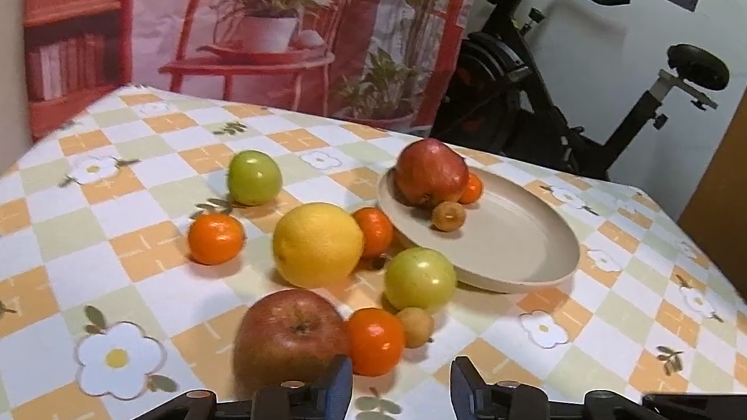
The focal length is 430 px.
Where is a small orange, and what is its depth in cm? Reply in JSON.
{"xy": [377, 333], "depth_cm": 23.3}
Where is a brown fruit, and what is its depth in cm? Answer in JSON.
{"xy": [293, 331], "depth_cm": 18.9}
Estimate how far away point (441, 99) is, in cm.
149.0
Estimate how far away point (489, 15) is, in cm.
129.1
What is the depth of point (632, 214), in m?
0.567
